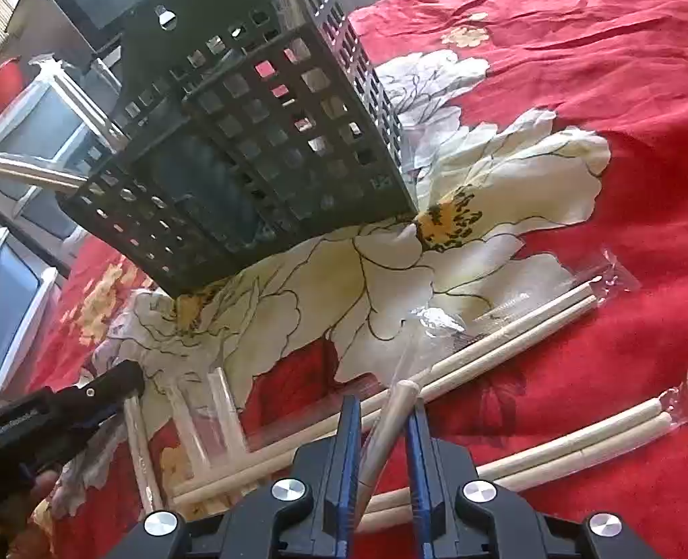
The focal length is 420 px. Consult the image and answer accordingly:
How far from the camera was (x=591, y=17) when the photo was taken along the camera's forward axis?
0.22 m

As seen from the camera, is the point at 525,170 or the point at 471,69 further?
the point at 471,69

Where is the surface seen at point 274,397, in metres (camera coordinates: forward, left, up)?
(0.172, 0.031, -0.050)

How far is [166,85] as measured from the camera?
0.21m

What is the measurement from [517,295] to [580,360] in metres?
0.04

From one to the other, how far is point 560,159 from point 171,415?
0.23 metres

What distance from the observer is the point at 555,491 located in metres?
0.10

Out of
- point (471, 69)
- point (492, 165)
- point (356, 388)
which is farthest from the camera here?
point (471, 69)

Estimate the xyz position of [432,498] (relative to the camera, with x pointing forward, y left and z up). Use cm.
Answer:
(7.4, -1.7, -4.4)

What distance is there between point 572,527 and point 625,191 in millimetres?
131

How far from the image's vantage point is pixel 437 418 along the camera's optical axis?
0.13 meters

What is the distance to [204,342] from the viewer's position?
21.8 cm

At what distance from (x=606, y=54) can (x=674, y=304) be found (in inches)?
6.95

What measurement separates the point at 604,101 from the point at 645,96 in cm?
2.4

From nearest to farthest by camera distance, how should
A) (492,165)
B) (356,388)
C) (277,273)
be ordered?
(356,388)
(492,165)
(277,273)

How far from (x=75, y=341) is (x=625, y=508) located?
428 millimetres

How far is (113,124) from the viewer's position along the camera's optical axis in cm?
23.0

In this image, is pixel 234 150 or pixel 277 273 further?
pixel 277 273

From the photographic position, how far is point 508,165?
0.16 metres

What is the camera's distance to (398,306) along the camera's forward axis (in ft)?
0.54

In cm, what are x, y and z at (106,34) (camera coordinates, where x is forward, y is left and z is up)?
(81.3, 63.7, 64.9)

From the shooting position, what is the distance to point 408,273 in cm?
17.2

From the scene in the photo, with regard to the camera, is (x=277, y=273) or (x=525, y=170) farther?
(x=277, y=273)
